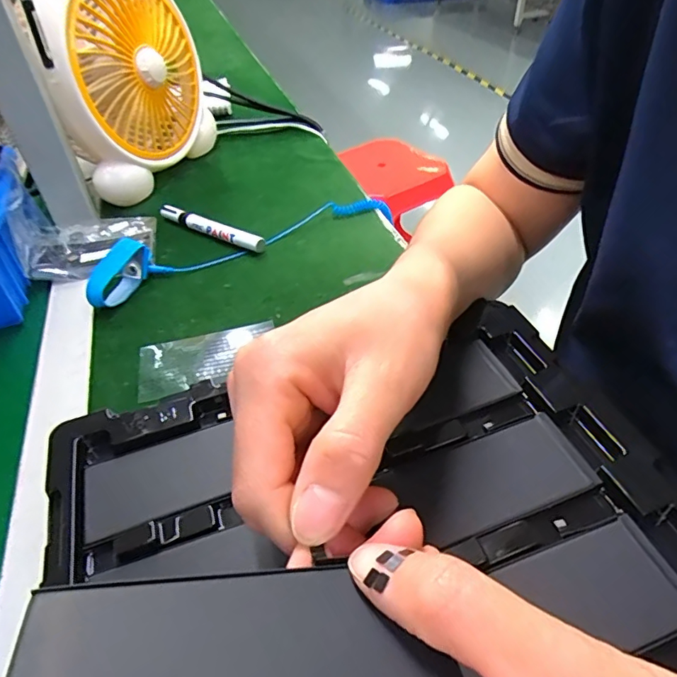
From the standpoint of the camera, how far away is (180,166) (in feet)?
2.059

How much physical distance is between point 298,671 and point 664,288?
216 millimetres

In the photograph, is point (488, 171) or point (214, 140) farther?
point (214, 140)

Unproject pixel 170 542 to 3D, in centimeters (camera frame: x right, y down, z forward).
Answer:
(-7.5, 9.2, 22.3)

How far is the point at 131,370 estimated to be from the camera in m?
0.385

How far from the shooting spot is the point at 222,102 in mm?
758

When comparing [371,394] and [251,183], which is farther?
[251,183]

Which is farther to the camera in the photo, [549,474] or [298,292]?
[298,292]

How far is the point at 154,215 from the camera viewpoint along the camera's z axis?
55.1 cm

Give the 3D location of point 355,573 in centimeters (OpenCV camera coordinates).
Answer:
(0.5, 6.3, 13.3)

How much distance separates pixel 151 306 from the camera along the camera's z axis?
438 millimetres

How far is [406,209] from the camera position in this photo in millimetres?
1224

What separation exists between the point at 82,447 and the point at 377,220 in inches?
14.39

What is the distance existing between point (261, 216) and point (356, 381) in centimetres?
42.0

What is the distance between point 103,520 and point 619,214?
286mm

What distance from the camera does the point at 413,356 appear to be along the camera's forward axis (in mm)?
177

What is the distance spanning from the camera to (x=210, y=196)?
57.1cm

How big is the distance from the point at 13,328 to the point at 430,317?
39.4 cm

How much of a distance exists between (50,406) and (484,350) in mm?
306

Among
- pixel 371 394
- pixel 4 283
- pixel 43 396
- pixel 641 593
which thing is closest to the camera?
pixel 371 394

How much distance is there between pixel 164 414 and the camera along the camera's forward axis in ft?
0.875

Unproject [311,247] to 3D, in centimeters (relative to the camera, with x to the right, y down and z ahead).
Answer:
(-2.7, -9.1, 50.0)

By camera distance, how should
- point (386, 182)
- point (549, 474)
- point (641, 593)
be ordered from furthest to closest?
point (386, 182) → point (549, 474) → point (641, 593)
